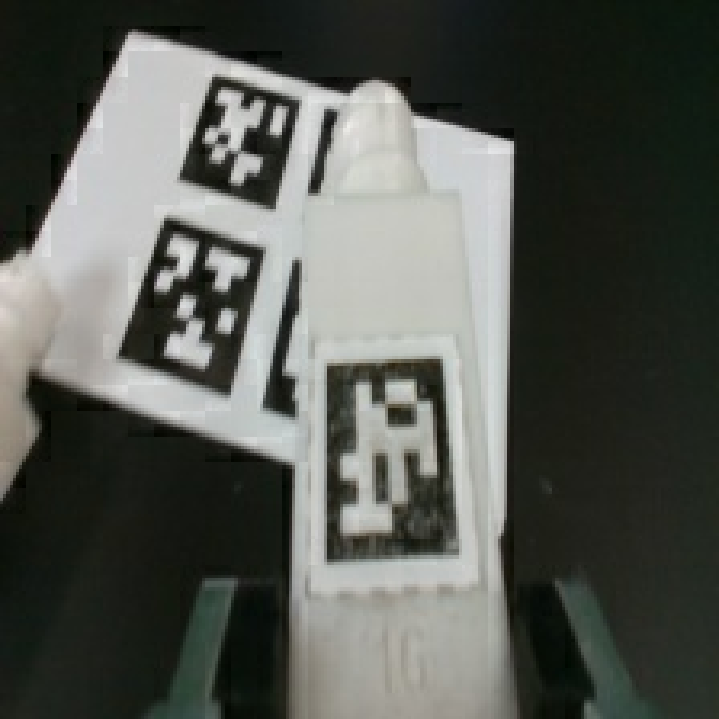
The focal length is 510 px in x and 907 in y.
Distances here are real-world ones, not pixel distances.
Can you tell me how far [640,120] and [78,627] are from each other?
11.55 inches

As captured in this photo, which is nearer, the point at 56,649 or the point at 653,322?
the point at 56,649

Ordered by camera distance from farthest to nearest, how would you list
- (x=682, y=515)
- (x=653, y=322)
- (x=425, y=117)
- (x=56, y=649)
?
(x=425, y=117)
(x=653, y=322)
(x=682, y=515)
(x=56, y=649)

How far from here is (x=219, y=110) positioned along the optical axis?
265mm

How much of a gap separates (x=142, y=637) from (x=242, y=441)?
0.051 meters

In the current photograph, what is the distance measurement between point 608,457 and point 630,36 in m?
0.173

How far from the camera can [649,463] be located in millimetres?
202

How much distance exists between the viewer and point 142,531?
185 millimetres

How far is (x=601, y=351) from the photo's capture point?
220mm

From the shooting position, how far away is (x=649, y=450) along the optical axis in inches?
8.03

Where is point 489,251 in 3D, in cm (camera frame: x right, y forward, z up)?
(5.9, 23.8, 2.7)

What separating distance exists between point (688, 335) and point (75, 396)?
26.0cm

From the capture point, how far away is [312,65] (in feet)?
0.922

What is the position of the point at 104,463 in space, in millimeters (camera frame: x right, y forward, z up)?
(-99, 193, -23)

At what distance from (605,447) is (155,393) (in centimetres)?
18.1

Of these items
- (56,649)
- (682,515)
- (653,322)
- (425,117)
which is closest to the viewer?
(56,649)

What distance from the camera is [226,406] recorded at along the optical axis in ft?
0.668

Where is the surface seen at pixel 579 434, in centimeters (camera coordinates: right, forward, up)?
(8.7, 20.5, -1.8)

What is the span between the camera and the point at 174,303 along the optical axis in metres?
0.220

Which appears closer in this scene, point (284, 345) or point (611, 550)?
point (611, 550)

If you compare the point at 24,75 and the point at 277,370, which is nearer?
the point at 277,370

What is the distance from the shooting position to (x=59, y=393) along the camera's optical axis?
20.3cm
